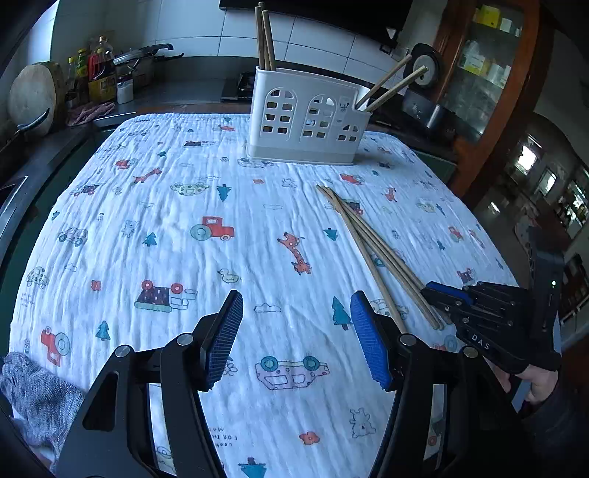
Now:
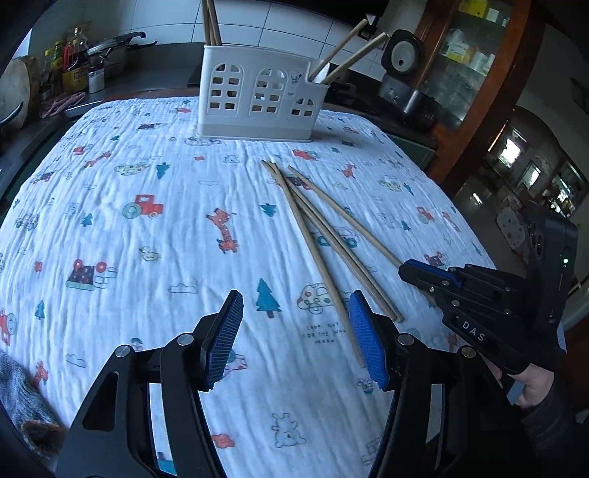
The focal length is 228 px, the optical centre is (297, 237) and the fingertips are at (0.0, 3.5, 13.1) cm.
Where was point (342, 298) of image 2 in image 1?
[398, 311]
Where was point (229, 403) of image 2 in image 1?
[316, 405]
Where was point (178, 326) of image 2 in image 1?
[267, 343]
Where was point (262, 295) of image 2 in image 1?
[336, 311]
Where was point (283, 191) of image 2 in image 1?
[341, 216]
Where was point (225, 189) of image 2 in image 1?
[289, 214]
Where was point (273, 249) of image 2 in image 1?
[340, 271]
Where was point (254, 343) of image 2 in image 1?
[333, 351]
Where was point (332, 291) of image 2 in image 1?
[391, 305]
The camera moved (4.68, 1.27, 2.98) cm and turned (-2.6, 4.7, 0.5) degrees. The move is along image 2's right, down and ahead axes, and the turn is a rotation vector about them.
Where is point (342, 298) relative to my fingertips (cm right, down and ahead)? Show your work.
In image 1: (398, 311)
Lens distortion: too large to triangulate
Estimated depth ≈ 18.5 cm
Right of the camera ≈ 3.8 cm
Down from the camera ≈ 5.2 cm
Offset = (right, down, depth) - fingertips = (3.8, 5.2, 18.5) - (0.0, 3.5, 13.1) = (3.8, 1.7, 5.4) cm
If I closed now, would that point be between the fingertips? no
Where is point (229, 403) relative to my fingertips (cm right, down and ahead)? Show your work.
In image 1: (316, 405)
Lens distortion: too large to triangulate
Estimated depth ≈ 11.1 cm
Right of the camera ≈ -4.3 cm
Down from the camera ≈ 10.6 cm
Offset = (right, down, depth) - fingertips = (-4.3, 10.6, 11.1) - (0.0, 3.5, 13.1) = (-4.3, 7.1, -2.0) cm
If I closed now, would that point be between the fingertips? no
